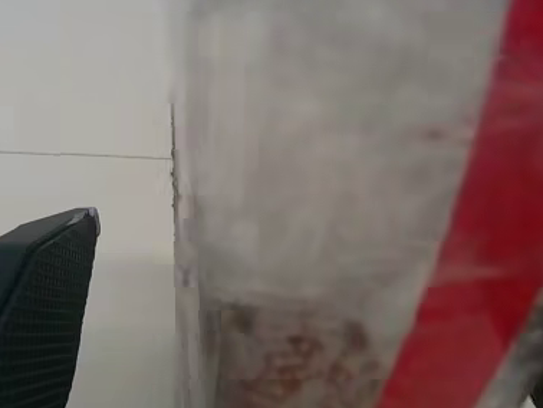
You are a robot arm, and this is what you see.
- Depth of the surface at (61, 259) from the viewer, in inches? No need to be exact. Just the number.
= 3
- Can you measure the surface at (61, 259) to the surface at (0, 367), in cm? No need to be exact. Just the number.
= 2
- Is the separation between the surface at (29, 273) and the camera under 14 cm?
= yes
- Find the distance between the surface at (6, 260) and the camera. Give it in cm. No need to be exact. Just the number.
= 7
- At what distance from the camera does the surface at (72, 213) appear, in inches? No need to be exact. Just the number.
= 4
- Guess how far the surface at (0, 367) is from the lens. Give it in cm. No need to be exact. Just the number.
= 6
